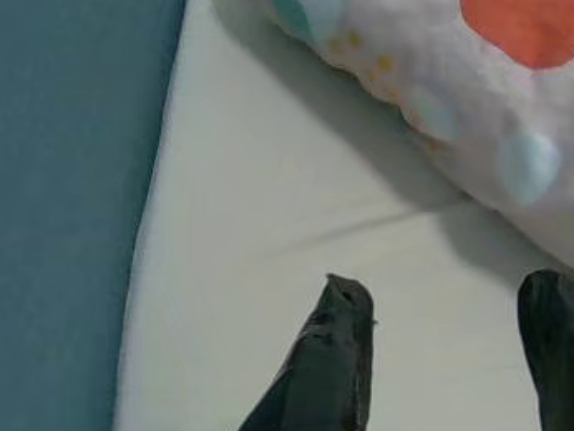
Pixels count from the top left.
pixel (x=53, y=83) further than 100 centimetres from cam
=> No
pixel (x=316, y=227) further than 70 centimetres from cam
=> No
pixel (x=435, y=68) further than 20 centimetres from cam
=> Yes
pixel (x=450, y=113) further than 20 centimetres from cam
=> Yes
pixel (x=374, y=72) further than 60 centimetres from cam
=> No
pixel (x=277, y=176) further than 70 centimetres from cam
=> No
